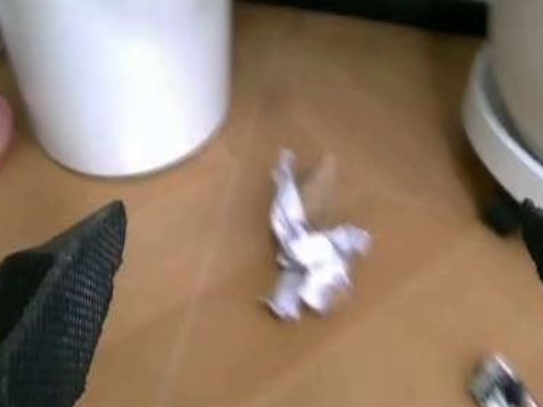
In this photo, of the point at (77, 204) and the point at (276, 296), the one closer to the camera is the point at (276, 296).
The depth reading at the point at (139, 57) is 62 centimeters.
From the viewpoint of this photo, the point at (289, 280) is 58 centimeters away.
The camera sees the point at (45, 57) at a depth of 62 centimeters.
